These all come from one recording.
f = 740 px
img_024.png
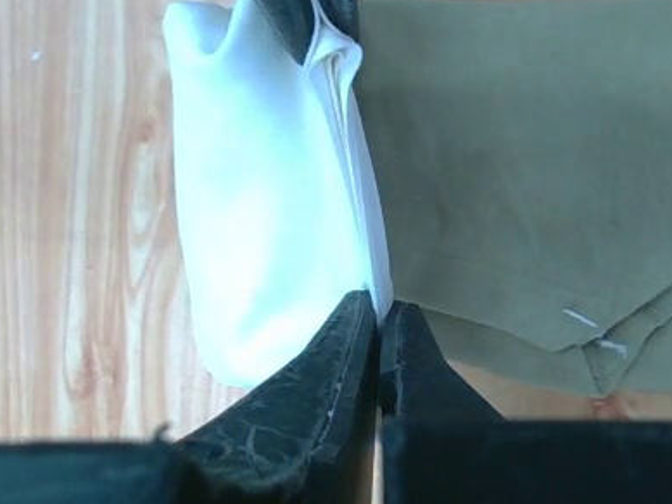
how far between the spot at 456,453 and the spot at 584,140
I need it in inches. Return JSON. {"answer_in": 6.3}
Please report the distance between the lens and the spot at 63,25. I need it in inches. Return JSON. {"answer_in": 8.6}
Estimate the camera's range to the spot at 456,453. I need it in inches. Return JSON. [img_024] {"answer_in": 1.3}
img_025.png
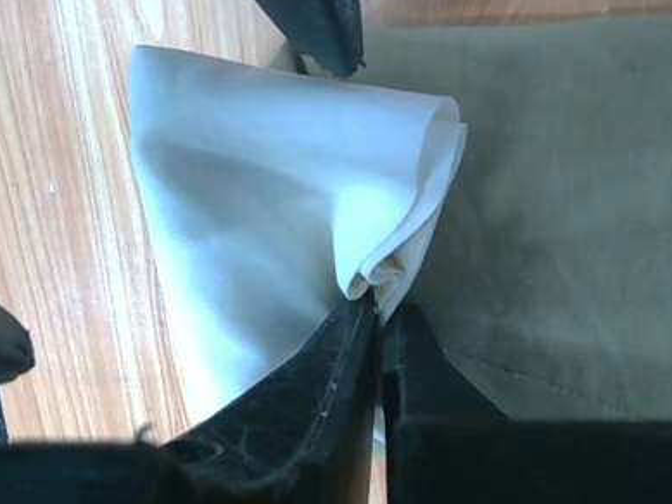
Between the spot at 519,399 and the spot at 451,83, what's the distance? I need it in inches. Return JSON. {"answer_in": 2.5}
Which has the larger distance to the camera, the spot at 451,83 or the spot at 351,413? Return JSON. {"answer": "spot at 451,83"}
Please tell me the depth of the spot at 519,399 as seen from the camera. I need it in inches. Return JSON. {"answer_in": 5.7}
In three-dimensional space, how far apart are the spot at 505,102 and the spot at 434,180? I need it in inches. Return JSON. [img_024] {"answer_in": 1.0}
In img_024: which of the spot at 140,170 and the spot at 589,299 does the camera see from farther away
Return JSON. {"answer": "spot at 140,170"}
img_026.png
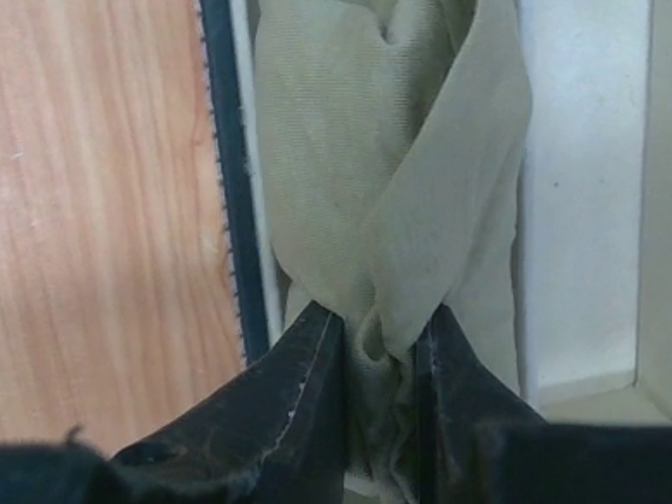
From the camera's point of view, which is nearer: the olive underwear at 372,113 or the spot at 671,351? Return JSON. {"answer": "olive underwear at 372,113"}
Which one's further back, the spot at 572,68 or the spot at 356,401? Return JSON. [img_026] {"answer": "spot at 572,68"}
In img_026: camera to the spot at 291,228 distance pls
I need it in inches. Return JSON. {"answer_in": 5.5}
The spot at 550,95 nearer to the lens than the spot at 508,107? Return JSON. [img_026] {"answer": false}
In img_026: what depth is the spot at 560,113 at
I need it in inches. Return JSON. {"answer_in": 8.0}
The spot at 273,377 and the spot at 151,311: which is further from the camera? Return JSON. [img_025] {"answer": "spot at 151,311"}
